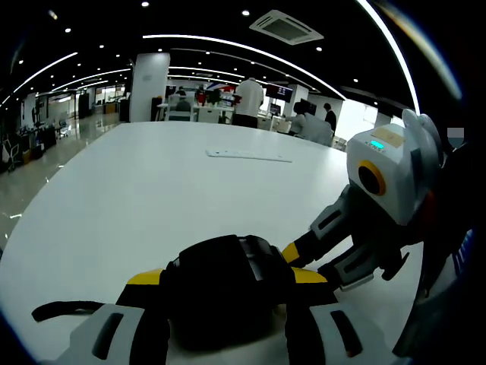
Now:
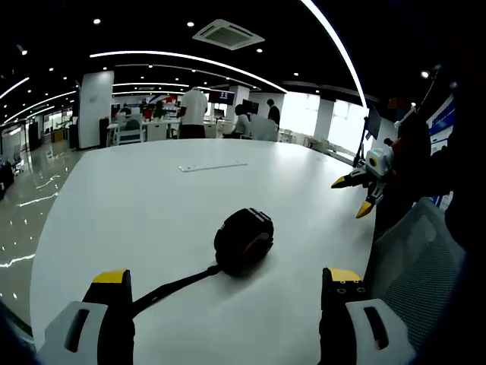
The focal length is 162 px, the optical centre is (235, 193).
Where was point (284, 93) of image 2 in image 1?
[342, 100]
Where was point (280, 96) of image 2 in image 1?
[338, 102]
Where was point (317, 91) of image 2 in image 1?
[376, 103]
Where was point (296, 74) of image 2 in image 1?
[355, 80]
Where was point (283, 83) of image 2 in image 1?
[342, 88]
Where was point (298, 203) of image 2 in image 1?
hidden
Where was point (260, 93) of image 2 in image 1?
[319, 95]
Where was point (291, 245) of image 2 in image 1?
hidden
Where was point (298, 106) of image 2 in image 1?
[355, 115]
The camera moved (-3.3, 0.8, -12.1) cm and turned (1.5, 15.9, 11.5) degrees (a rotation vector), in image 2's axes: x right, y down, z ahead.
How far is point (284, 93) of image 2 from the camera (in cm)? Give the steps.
In image 1: (342, 100)
Lens distortion: too large to triangulate
Depth ≈ 571.0 cm
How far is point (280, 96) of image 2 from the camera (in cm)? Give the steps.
In image 1: (338, 102)
Lens distortion: too large to triangulate
Depth ≈ 582.5 cm
